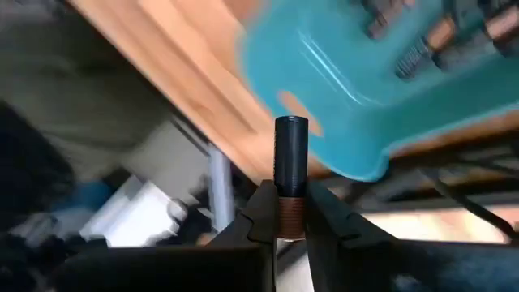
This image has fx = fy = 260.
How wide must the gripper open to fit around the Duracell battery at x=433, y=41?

1.5 cm

